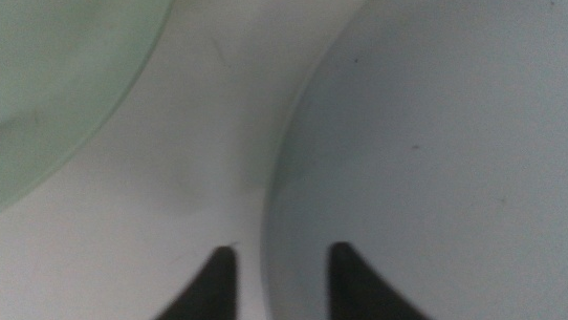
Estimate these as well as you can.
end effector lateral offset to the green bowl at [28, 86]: Left 69 millimetres.
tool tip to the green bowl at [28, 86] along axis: 26 millimetres.
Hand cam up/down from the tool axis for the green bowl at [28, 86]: Up.
